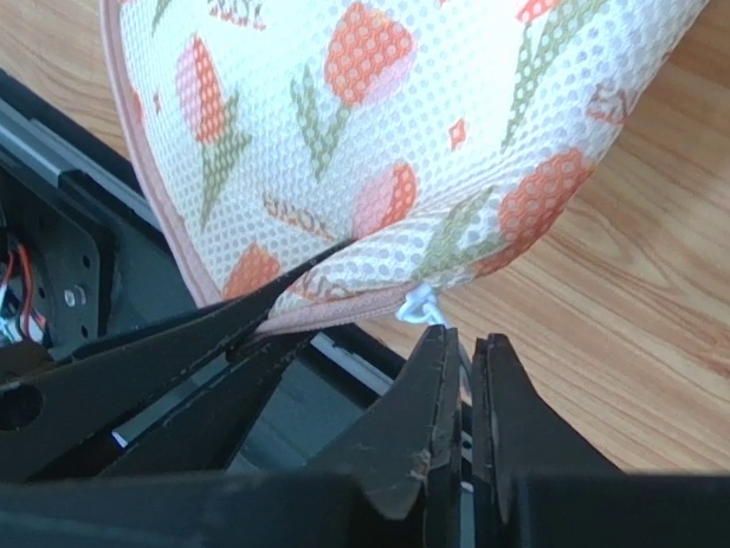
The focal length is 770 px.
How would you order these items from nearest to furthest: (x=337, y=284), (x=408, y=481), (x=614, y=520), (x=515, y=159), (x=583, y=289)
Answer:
(x=614, y=520) → (x=408, y=481) → (x=515, y=159) → (x=337, y=284) → (x=583, y=289)

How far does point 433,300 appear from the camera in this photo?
0.158 meters

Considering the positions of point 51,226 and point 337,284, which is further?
point 51,226

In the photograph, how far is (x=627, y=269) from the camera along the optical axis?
0.196 metres

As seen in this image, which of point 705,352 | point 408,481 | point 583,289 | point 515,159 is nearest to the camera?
point 408,481

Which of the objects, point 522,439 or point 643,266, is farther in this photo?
point 643,266

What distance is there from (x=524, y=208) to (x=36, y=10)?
1.025 ft

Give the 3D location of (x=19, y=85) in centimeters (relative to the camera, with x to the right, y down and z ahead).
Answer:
(-17.0, -9.4, 40.6)

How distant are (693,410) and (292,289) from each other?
0.110 metres

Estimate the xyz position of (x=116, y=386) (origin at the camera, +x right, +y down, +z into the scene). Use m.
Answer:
(-0.047, 0.022, 0.156)

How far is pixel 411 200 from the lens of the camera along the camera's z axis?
173mm

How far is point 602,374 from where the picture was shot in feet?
0.691

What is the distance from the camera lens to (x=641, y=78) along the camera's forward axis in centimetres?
13.2

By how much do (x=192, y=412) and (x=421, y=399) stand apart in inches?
2.84

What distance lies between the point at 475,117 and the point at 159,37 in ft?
0.345

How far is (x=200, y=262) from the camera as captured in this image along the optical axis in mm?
226

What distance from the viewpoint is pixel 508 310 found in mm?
228

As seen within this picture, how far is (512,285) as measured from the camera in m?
0.224

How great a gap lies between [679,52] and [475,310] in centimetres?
10.0

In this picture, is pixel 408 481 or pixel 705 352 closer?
pixel 408 481

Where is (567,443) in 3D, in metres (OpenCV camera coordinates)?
(0.023, 0.019, 0.084)

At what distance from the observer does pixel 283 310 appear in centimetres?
17.2

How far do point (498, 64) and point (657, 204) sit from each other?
0.216ft
